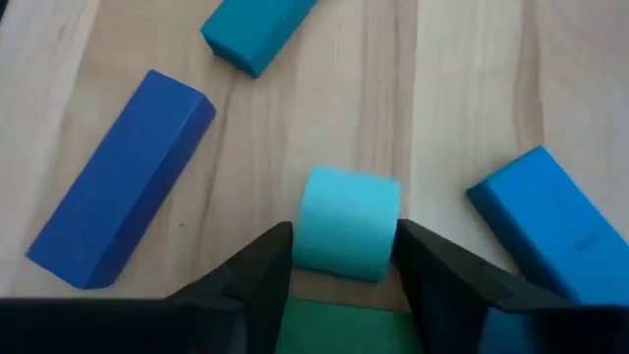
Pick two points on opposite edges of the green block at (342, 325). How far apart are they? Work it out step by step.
Actual span ~ 3.6 cm
Opposite edges: (283, 325), (413, 325)
Span in pixels = 413 - 283 = 130 px
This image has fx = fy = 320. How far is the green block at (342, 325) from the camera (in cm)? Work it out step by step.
Distance = focal length * actual span / span in pixels = 320 * 3.6 / 130 = 8.9 cm
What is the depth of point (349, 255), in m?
0.085
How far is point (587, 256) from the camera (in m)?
0.085
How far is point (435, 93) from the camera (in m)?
0.113
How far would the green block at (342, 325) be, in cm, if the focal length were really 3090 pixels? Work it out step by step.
Distance = focal length * actual span / span in pixels = 3090 * 3.6 / 130 = 85.6 cm
